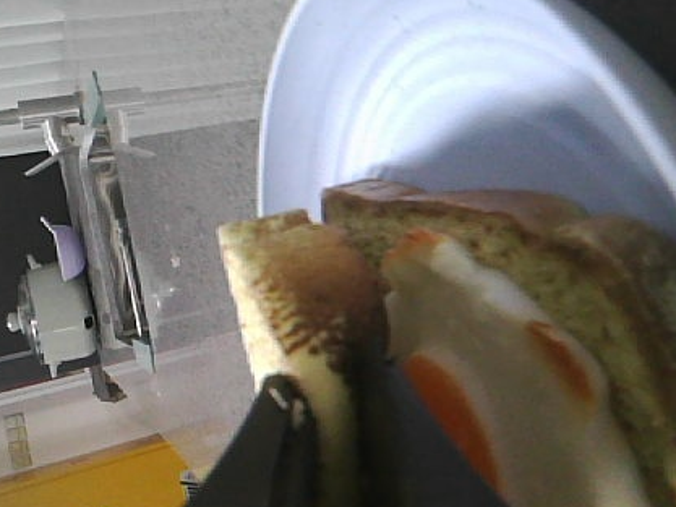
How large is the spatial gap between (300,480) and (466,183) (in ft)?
0.393

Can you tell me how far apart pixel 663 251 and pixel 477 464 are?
0.161 ft

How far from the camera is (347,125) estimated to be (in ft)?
0.791

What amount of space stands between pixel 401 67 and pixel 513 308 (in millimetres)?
90

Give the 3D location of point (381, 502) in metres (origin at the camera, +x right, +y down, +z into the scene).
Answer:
(0.005, 0.028, 0.093)

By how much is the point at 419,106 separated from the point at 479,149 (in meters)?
0.028

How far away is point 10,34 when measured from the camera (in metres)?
1.164

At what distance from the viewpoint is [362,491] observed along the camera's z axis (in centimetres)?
10.3

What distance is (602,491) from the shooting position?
0.416 ft

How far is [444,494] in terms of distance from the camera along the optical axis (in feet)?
0.266

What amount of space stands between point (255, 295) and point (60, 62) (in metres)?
1.307

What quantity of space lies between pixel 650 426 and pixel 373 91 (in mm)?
129

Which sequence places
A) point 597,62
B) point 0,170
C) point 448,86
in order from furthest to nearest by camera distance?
1. point 0,170
2. point 448,86
3. point 597,62

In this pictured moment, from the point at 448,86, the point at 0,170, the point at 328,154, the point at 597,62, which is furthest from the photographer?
the point at 0,170

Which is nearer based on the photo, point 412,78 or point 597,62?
point 597,62

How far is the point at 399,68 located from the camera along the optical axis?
0.688 feet

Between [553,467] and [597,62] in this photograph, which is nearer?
[597,62]

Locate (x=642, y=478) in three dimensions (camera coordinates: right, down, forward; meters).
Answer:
(0.047, 0.034, 0.126)

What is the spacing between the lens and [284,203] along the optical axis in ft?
0.878

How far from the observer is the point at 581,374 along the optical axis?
5.09 inches

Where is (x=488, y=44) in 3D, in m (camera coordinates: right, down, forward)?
(0.032, -0.045, 0.171)

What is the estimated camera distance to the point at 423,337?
0.163m
